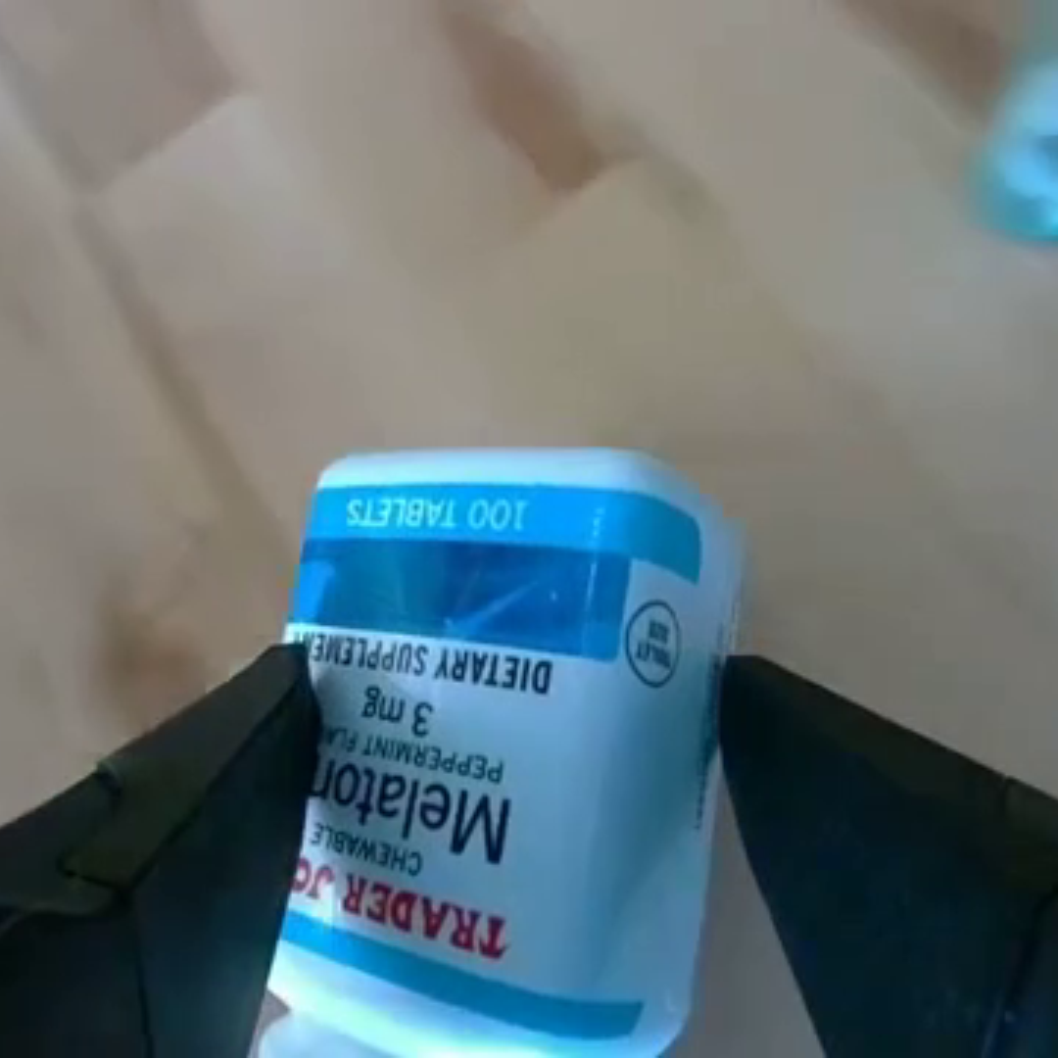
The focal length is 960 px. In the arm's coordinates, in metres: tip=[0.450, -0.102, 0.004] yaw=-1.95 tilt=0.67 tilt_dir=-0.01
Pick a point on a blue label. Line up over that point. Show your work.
Blue label: pixel (548, 515)
Where the gripper would land: (535, 702)
Error right in the picture ≈ 0.007 m
Error up in the picture ≈ 0.016 m
Picture right, in the arm's axes = (cos(yaw), sin(yaw)) = (cos(-1.95), sin(-1.95)) = (-0.370, -0.929)
Picture up, in the arm's axes = (-sin(yaw), cos(yaw)) = (0.929, -0.370)
Move = error right × picture right + error up × picture up = 0.007 × (-0.370, -0.929) + 0.016 × (0.929, -0.370) = (0.012, -0.012) m
New position = tip + move = (0.450, -0.102) + (0.012, -0.012) = (0.462, -0.114) m
Distance to move = √(0.012² + (-0.012)²) = 0.017 m
Lined up before the move (within 0.02 m)? 0.017 < 0.02, so yes
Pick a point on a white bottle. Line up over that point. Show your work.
White bottle: pixel (515, 574)
Where the gripper would land: (535, 702)
Error right in the picture ≈ 0.002 m
Error up in the picture ≈ 0.011 m
Picture right, in the arm's axes = (cos(yaw), sin(yaw)) = (cos(-1.95), sin(-1.95)) = (-0.370, -0.929)
Picture up, in the arm's axes = (-sin(yaw), cos(yaw)) = (0.929, -0.370)
Move = error right × picture right + error up × picture up = 0.002 × (-0.370, -0.929) + 0.011 × (0.929, -0.370) = (0.009, -0.006) m
New position = tip + move = (0.450, -0.102) + (0.009, -0.006) = (0.459, -0.108) m
Distance to move = √(0.009² + (-0.006)²) = 0.011 m
Lined up before the move (within 0.02 m)? 0.011 < 0.02, so yes
